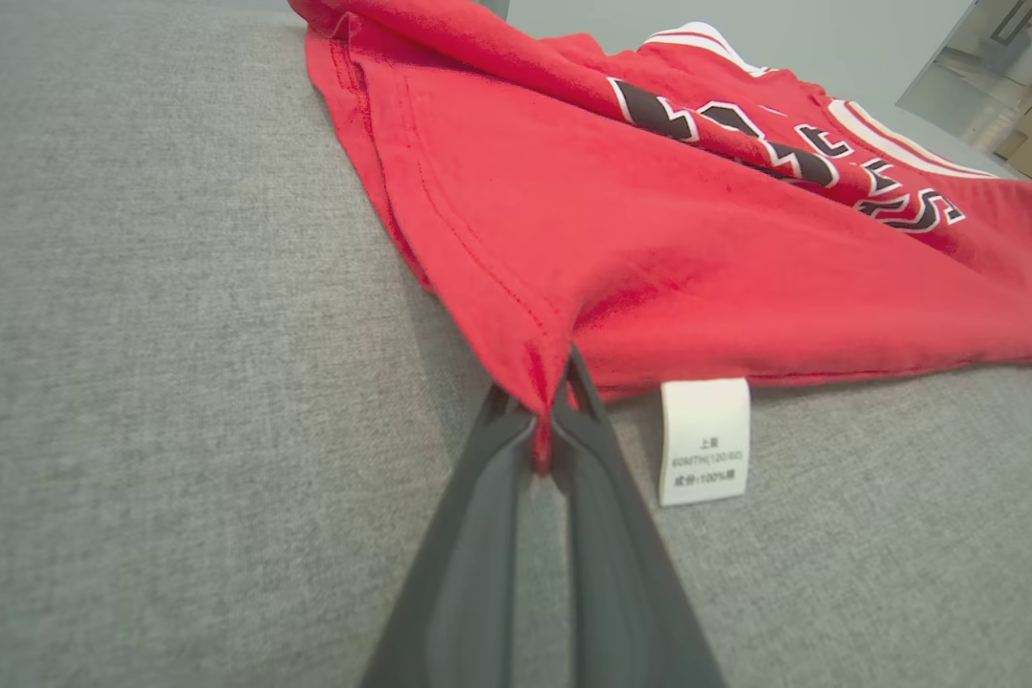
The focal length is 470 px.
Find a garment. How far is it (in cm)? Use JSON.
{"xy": [656, 208], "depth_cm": 18.1}
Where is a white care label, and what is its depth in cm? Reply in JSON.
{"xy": [703, 474], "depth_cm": 11.8}
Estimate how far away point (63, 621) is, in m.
0.075
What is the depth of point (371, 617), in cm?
8.8
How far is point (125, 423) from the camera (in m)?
0.096
